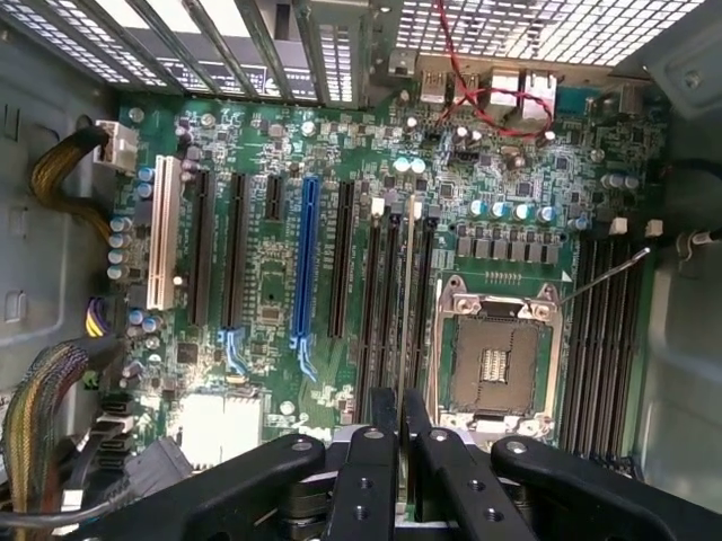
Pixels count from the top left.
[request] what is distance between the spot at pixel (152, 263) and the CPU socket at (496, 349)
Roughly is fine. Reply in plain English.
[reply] Straight-line distance, the spot at pixel (152, 263) to the CPU socket at (496, 349): 20 cm.
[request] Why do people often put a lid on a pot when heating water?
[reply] A lid traps heat and steam, so the water boils sooner and uses less energy.
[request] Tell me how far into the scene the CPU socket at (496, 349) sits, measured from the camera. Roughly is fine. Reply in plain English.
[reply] From where the picture was taken, the CPU socket at (496, 349) is about 26 cm away.
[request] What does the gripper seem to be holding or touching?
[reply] A thin, upright board, seen edge-on
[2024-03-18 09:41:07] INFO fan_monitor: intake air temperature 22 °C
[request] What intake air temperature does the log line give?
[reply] 22 °C
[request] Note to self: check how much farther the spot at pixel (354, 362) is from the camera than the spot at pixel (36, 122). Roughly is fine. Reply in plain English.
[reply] The extra depth of the spot at pixel (354, 362) over the spot at pixel (36, 122) is 6 cm.
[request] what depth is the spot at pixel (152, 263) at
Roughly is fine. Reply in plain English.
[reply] The depth of the spot at pixel (152, 263) is 24 cm.
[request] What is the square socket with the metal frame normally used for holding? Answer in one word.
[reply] Processor
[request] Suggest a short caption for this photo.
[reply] Robot gripper over a computer motherboard
